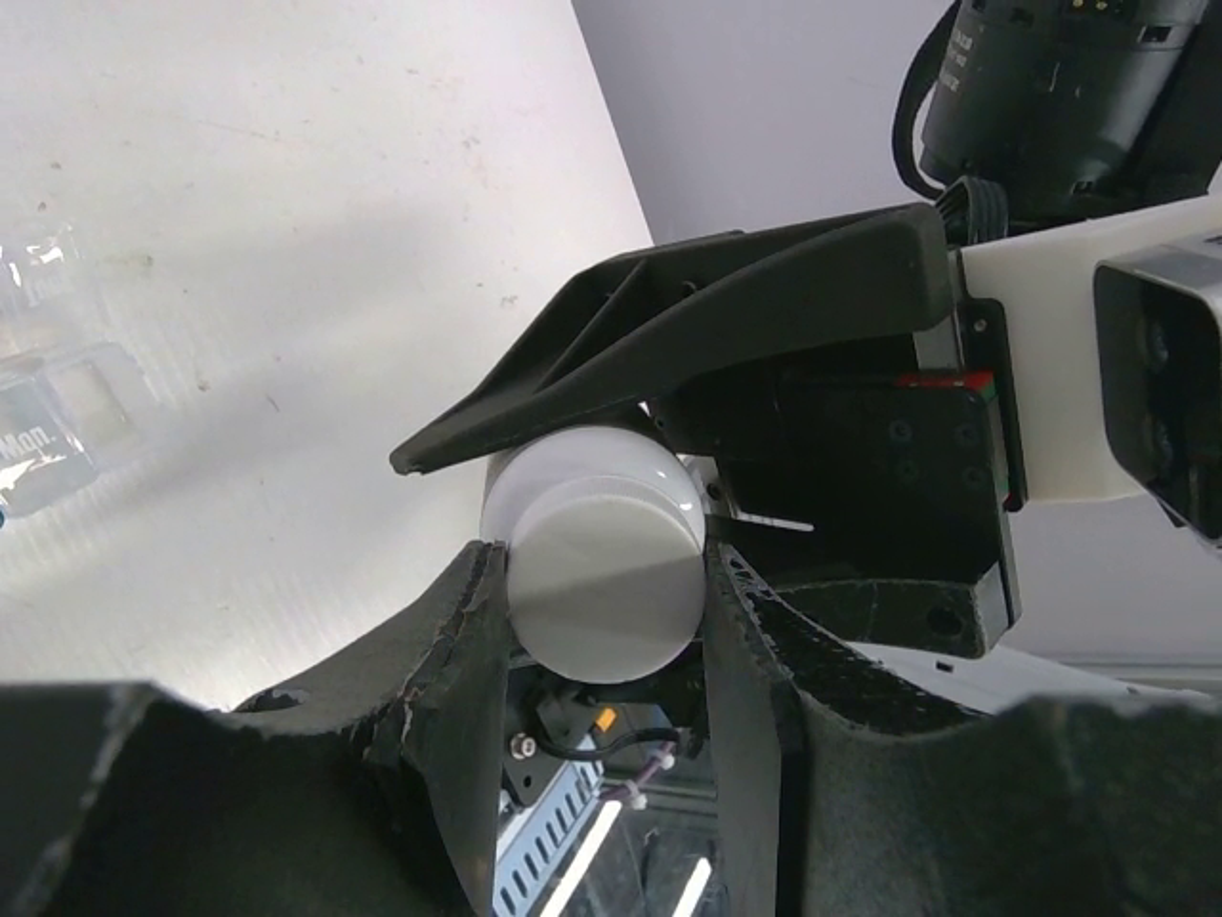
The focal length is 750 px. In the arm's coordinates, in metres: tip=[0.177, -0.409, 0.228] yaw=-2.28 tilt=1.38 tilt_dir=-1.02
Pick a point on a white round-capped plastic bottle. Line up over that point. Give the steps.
White round-capped plastic bottle: pixel (596, 511)
Spot straight below the gripper: (612, 556)
Gap right in the image ~ -0.014 m
Gap up in the image ~ 0.005 m
Image right, in the arm's axes = (cos(yaw), sin(yaw)) = (cos(-2.28), sin(-2.28)) = (-0.651, -0.759)
Image up, in the arm's axes = (-sin(yaw), cos(yaw)) = (0.759, -0.651)
Move = gap right * image right + gap up * image up = -0.014 * (-0.651, -0.759) + 0.005 * (0.759, -0.651) = (0.013, 0.007) m
Goal = tip + move = (0.177, -0.409) + (0.013, 0.007) = (0.190, -0.402) m
Distance to move = sqrt(0.013**2 + 0.007**2) = 0.015 m
Lined up to begin with (within 0.02 m)? 0.015 < 0.02, so yes
